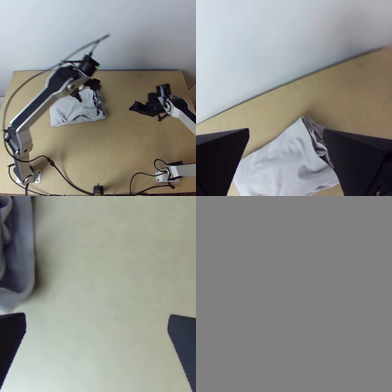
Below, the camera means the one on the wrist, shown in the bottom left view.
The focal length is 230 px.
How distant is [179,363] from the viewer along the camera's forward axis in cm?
18.1

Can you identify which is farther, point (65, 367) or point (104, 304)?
point (65, 367)

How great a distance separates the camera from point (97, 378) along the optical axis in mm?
229

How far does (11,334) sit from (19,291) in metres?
0.186

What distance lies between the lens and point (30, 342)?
0.287 metres

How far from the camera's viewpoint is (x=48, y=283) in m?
0.262

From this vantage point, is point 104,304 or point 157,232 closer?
point 157,232

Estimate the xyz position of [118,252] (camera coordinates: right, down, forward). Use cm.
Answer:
(1.9, -3.8, 20.9)

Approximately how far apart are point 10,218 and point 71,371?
211mm

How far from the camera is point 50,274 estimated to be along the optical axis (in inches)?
10.24

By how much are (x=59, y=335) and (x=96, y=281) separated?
0.081 metres

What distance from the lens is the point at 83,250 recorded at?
23.2 centimetres

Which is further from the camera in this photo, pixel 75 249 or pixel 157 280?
pixel 75 249

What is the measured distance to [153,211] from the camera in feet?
0.611

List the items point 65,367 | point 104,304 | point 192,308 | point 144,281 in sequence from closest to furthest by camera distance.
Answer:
1. point 192,308
2. point 144,281
3. point 104,304
4. point 65,367

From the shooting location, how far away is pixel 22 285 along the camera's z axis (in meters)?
0.272

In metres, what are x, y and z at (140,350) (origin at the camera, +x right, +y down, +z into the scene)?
(0.038, 0.052, 0.201)

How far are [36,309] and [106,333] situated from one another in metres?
0.103

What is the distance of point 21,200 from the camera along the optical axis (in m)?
0.275

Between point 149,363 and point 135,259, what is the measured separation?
95 mm

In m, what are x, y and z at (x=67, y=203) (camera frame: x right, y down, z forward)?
(-0.034, -0.102, 0.242)

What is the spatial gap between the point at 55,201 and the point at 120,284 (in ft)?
0.427

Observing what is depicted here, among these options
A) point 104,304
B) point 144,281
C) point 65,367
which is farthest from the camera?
point 65,367
